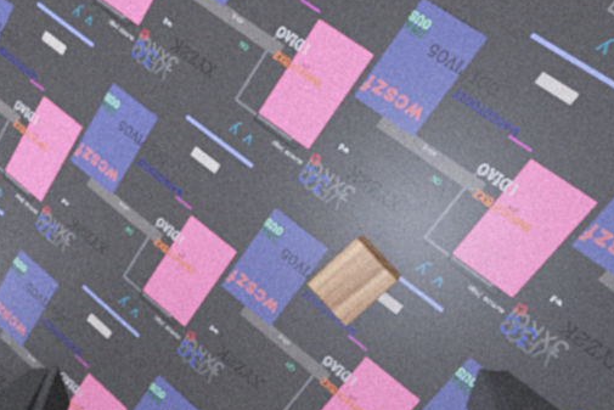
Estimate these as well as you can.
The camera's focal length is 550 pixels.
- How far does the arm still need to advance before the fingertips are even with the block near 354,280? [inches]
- 9.2 inches
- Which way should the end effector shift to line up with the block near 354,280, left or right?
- right
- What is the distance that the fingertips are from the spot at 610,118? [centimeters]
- 36.7 centimeters
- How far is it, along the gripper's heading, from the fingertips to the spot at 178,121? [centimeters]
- 37.1 centimeters
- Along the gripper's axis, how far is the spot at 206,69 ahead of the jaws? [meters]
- 0.386 meters
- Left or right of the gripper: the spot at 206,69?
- left
